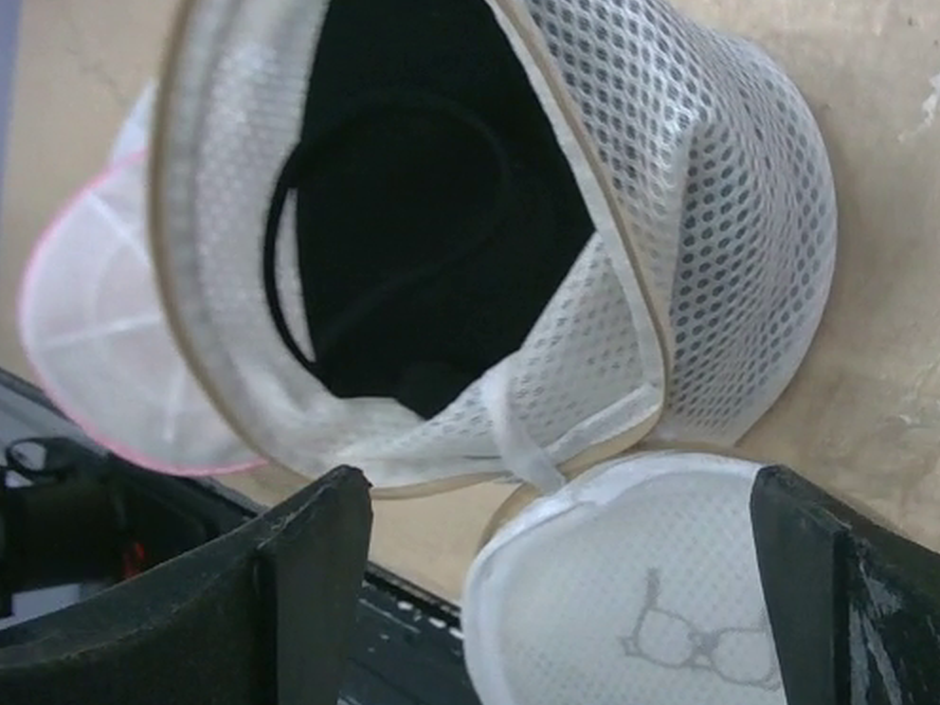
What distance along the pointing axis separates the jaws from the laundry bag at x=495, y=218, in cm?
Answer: 9.3cm
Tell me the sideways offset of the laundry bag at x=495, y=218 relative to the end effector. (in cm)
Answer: left 1.8cm
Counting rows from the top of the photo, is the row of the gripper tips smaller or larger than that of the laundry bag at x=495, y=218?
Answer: larger
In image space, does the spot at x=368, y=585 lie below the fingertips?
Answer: yes
